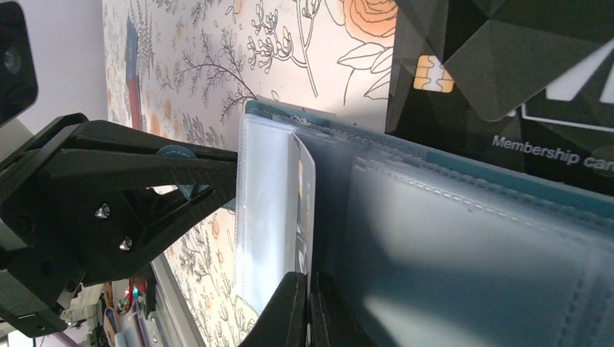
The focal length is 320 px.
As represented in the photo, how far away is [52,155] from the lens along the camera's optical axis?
13.4 centimetres

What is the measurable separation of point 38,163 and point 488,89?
0.162m

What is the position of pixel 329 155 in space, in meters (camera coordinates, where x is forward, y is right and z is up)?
(0.099, 0.007, 0.005)

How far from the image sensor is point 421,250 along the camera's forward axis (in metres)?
0.072

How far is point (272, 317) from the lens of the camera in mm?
65

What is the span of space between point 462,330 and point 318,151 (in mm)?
61

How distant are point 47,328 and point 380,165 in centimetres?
15.7

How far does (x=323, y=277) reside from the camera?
0.085 metres

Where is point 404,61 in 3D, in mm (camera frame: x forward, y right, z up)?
(86, 27, 30)

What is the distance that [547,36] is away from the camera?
6.0 centimetres

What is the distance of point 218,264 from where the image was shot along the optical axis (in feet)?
0.705

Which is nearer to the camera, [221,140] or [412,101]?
[412,101]

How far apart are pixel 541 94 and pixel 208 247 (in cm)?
21.2

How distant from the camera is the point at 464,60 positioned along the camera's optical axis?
73mm

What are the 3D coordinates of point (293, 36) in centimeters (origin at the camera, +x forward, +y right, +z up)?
(12.6, -0.5, 5.4)

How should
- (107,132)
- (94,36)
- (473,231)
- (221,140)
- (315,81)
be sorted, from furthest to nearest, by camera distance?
(94,36) > (221,140) > (107,132) > (315,81) > (473,231)

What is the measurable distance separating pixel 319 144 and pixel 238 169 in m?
0.053

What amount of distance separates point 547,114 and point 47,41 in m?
0.692

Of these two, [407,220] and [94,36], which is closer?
[407,220]

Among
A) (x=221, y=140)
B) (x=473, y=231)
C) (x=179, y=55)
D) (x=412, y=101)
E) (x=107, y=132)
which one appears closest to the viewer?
(x=473, y=231)

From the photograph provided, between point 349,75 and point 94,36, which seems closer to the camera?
point 349,75

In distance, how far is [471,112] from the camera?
7.3cm

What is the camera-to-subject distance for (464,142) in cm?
7.5
